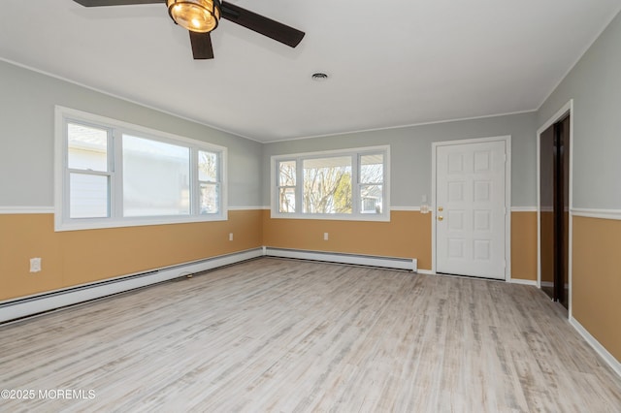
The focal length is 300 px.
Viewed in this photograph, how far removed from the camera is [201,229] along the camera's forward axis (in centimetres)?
489

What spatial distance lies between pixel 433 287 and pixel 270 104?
10.8 feet

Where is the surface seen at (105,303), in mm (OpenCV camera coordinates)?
(-2286, 1086, 3330)

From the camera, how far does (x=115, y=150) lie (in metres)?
3.70

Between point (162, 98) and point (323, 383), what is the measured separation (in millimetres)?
3655

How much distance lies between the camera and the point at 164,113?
4.30m

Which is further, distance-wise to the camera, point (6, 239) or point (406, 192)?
point (406, 192)

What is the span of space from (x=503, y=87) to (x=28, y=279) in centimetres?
536

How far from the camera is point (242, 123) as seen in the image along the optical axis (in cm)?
492

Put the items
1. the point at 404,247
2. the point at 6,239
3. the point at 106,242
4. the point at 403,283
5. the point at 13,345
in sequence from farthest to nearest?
the point at 404,247 > the point at 403,283 > the point at 106,242 > the point at 6,239 > the point at 13,345

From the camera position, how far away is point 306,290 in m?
3.88

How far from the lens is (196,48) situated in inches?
78.1

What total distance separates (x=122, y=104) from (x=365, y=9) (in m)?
3.24

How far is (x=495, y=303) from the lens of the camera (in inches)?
133

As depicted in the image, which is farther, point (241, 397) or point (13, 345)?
point (13, 345)

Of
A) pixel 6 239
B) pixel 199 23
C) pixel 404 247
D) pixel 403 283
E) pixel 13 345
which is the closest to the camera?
pixel 199 23

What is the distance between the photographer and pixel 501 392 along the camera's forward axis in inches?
71.2

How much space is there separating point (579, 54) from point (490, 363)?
271 centimetres

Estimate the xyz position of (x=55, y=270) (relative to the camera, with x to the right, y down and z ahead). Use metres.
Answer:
(-2.67, 0.67, 3.13)

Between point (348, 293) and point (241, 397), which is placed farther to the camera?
point (348, 293)

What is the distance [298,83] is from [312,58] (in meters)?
0.61

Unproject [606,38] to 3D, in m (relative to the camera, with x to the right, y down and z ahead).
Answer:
(2.19, -1.24, 2.21)

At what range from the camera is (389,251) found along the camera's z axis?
512 cm
